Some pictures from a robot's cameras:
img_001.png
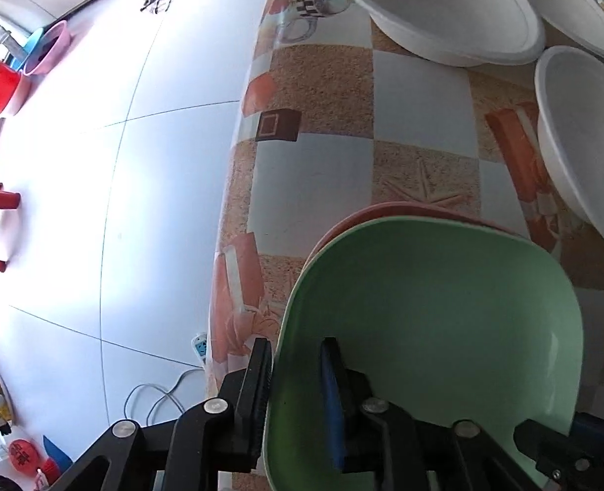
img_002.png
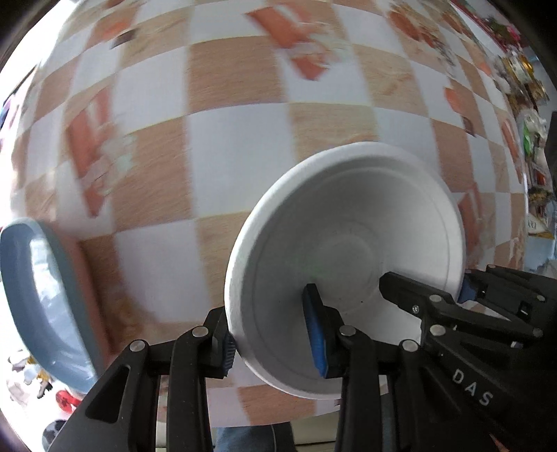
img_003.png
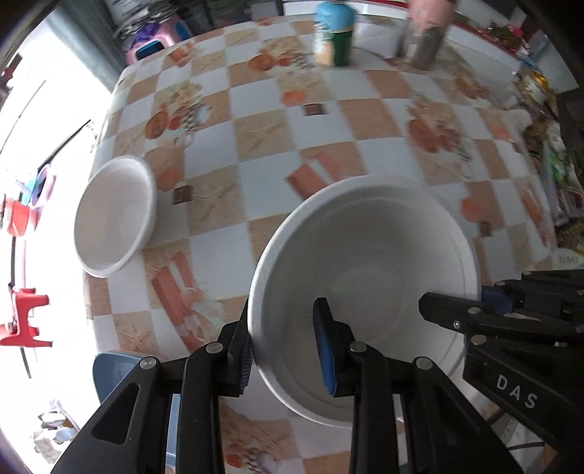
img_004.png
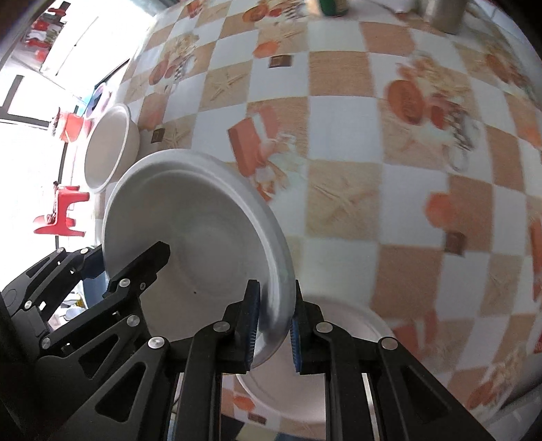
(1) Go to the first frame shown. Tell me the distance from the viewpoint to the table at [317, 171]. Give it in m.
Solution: about 0.165 meters
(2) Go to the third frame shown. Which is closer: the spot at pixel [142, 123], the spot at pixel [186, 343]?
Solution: the spot at pixel [186, 343]
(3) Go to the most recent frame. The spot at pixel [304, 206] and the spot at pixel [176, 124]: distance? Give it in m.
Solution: about 0.191 meters
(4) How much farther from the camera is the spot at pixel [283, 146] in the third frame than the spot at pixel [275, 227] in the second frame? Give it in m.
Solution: 0.110 meters
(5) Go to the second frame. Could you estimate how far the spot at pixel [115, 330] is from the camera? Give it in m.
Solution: about 0.130 meters
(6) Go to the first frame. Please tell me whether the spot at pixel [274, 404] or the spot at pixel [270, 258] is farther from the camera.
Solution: the spot at pixel [270, 258]
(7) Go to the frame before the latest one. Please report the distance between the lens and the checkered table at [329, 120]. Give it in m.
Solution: about 0.204 meters
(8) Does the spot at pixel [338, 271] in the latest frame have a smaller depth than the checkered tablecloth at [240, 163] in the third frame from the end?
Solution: nope
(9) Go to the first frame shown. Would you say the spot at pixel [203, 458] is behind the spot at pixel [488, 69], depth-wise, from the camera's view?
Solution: nope
